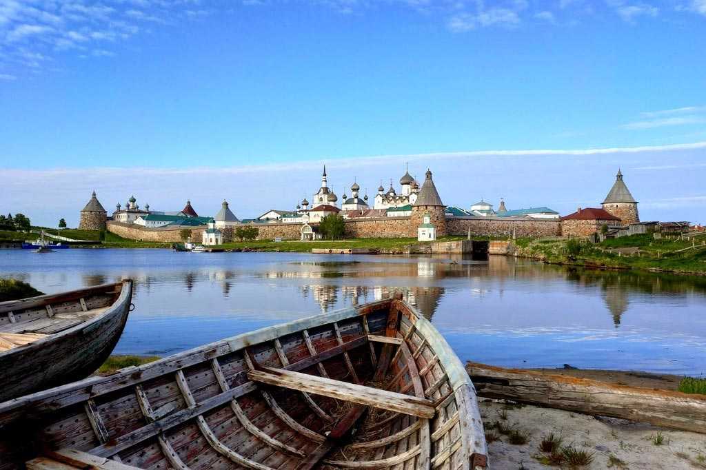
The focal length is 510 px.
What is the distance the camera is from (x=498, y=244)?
7338 cm

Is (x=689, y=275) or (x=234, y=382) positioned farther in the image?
(x=689, y=275)

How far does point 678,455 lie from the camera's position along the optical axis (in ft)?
19.0

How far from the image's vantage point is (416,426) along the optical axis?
5094 millimetres

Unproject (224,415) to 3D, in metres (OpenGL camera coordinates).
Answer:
(-1.36, -1.91, -5.36)

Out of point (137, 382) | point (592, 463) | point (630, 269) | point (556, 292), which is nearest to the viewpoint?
point (137, 382)

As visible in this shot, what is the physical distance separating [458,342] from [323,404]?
8.34 meters

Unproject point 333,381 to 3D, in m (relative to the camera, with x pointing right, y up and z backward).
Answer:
(-0.22, -1.63, -5.62)

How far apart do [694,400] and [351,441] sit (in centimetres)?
436

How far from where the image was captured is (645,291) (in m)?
26.1

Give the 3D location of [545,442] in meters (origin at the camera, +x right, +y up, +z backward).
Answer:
(2.33, -2.52, -6.12)

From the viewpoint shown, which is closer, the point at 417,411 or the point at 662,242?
the point at 417,411

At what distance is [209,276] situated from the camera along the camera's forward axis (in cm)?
3888

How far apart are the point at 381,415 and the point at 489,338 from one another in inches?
371

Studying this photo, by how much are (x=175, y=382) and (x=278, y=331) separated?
178cm

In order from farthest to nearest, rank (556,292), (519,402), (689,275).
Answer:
(689,275) > (556,292) > (519,402)

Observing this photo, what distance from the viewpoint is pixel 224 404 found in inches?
213

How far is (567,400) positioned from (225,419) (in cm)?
473

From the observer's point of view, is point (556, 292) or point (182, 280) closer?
point (556, 292)

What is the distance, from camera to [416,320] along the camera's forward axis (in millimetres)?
7535

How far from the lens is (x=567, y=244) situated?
52781 mm

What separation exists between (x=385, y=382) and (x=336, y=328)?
108cm

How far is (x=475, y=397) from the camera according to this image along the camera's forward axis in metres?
4.67
